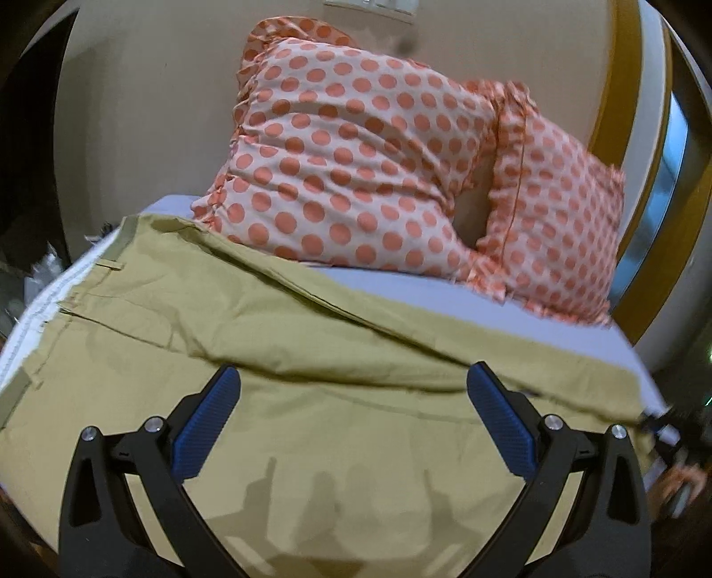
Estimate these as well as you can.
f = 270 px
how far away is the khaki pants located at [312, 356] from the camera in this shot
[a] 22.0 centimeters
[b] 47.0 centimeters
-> a
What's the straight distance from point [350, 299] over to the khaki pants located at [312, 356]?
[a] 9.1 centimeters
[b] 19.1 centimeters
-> a
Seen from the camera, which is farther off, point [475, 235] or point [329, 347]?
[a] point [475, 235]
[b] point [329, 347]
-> a
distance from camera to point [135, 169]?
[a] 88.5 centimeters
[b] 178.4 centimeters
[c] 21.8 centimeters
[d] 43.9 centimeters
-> d
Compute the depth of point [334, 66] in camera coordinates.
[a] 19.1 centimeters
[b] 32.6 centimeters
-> b
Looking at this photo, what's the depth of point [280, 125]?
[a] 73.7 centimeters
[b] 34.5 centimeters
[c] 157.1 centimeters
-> b
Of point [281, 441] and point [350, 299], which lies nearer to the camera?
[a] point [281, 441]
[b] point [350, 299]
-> a
